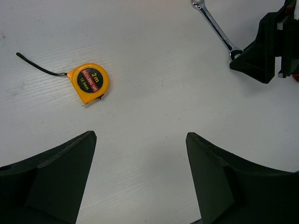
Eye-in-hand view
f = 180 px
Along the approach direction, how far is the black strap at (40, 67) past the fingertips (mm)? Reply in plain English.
The fingertips would draw even with the black strap at (40, 67) after a forward move of 157 millimetres.

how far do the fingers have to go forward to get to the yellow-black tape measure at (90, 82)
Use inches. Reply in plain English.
The approach depth from the fingertips to the yellow-black tape measure at (90, 82) is about 5.4 inches.

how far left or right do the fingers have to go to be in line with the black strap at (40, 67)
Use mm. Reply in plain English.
The sideways correction needed to align the end effector with the black strap at (40, 67) is 166 millimetres left.

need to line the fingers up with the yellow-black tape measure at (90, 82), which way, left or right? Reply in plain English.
Measured against the claw, the yellow-black tape measure at (90, 82) lies left.

